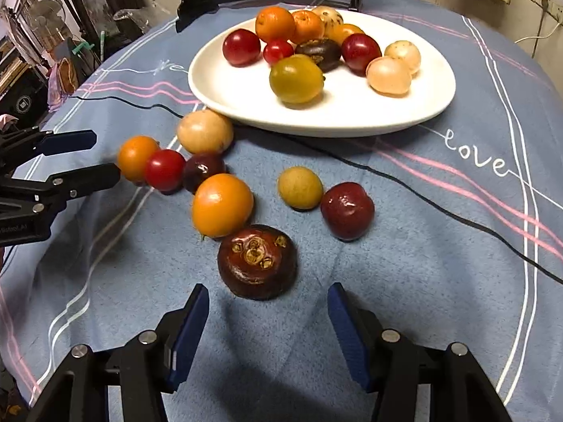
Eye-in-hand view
**Question:** I want to know how far the white plate is from the camera. (in cm) Round it.
**Answer:** ~17 cm.

**Question:** Planning a pinch grasp: is the dark brown fruit seen at <256, 257> narrower than the 6 cm finger gap? Return a boolean.
**Answer:** True

**Question:** Order the dark brown fruit seen at <256, 257> and the orange fruit seen at <274, 21> by distance to the camera: which is closest?
**Answer:** The dark brown fruit.

**Question:** how far the dark brown fruit seen at <256, 257> from the white plate seen at <350, 108>
(in cm) Round it.
**Answer:** ~14 cm.

